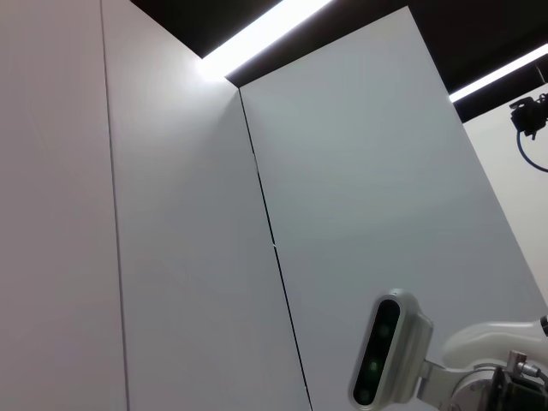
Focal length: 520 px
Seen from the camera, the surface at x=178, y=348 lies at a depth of 0.663 meters.
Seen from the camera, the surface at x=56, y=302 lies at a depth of 0.523 meters.
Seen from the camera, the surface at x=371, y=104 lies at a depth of 1.074 meters.
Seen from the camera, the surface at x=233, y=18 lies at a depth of 2.330 meters.
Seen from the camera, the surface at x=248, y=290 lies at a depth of 0.897 meters.
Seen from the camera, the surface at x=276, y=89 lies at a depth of 1.225 meters.
